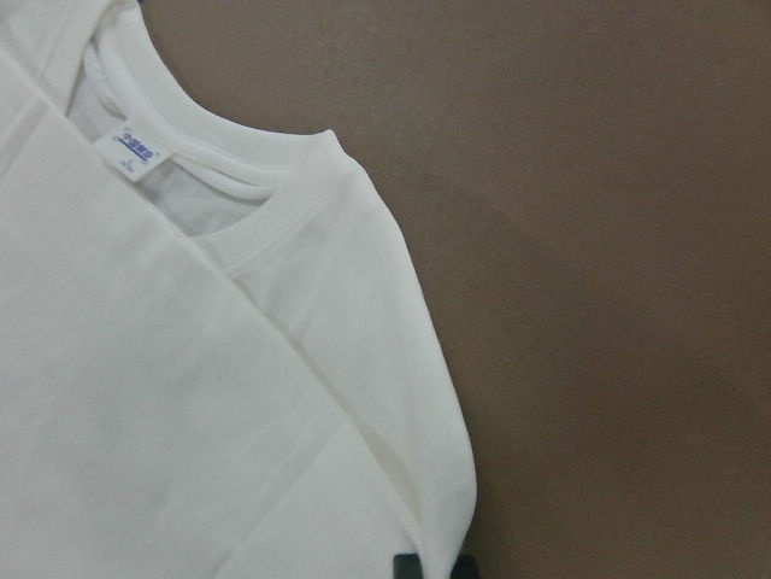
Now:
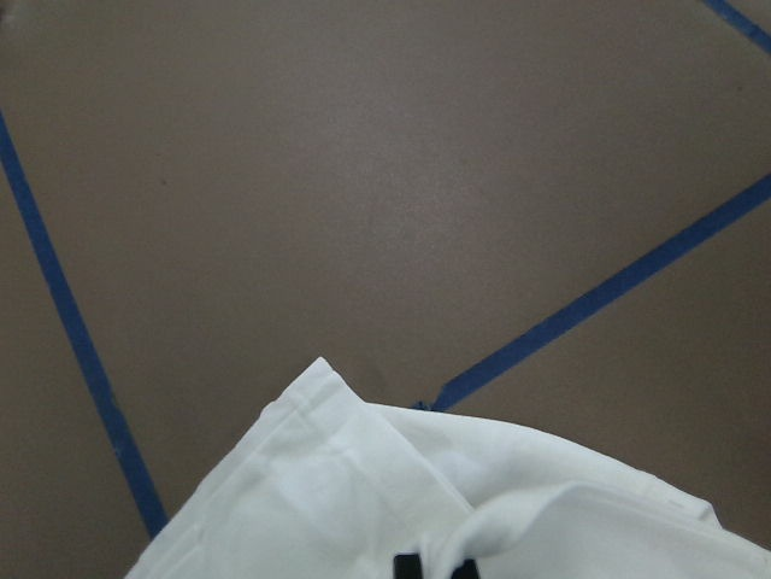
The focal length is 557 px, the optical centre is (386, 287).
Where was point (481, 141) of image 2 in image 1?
out of view
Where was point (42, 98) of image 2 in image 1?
out of view
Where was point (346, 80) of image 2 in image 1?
out of view
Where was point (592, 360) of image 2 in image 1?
out of view
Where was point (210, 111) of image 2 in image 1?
out of view
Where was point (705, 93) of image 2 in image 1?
out of view
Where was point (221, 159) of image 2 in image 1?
out of view
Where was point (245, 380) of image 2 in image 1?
out of view
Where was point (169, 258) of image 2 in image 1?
out of view
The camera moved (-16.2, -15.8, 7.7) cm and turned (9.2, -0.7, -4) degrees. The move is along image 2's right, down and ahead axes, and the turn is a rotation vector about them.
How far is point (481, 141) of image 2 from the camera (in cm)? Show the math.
In image 1: out of view, so can't triangulate
Estimated depth ~ 30.3 cm
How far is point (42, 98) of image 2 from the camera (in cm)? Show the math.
In image 1: out of view, so can't triangulate
Estimated depth ~ 35.3 cm
